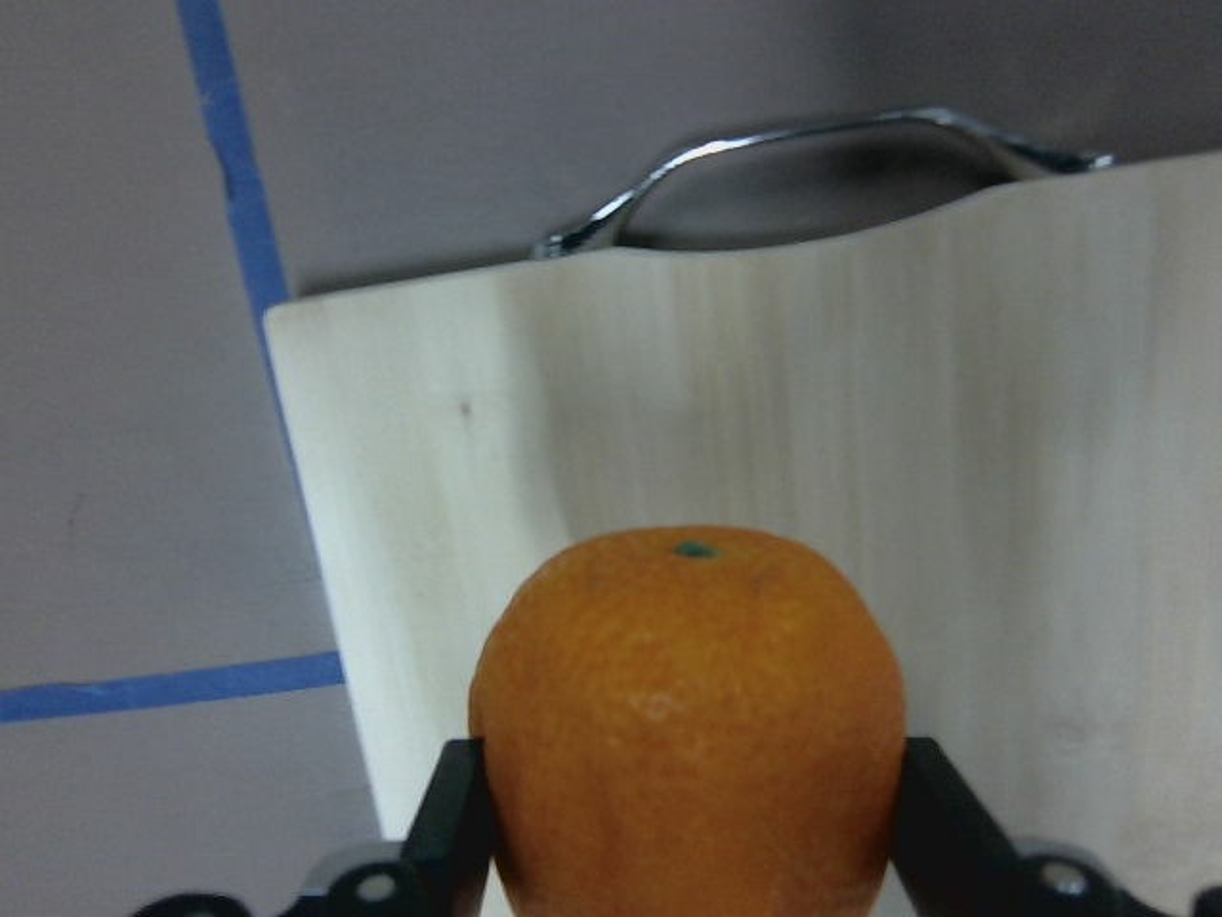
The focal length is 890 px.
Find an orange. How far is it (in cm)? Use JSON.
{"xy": [688, 726], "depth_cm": 12.1}
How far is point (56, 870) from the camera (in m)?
0.27
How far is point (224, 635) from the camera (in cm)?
24.1
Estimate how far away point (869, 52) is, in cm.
18.5
